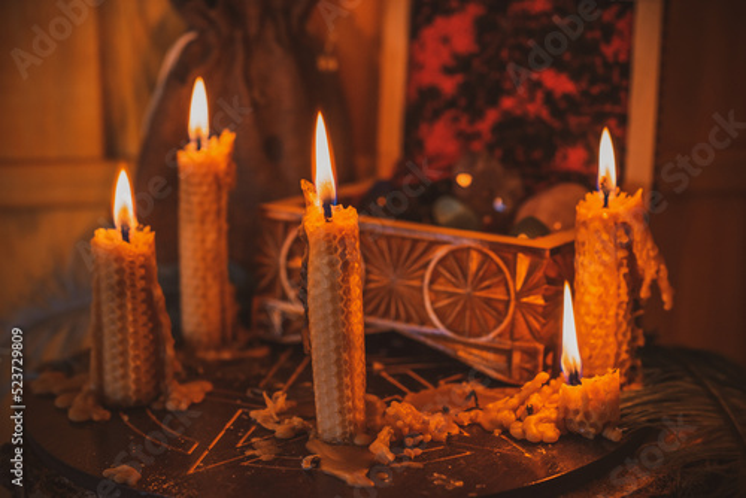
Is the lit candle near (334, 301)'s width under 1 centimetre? no
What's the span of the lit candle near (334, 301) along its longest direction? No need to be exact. 13 centimetres
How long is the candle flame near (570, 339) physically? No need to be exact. 4 centimetres
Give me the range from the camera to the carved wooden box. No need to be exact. 58 centimetres
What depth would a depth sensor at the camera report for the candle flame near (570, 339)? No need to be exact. 51 centimetres
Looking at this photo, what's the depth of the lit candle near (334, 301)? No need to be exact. 50 centimetres
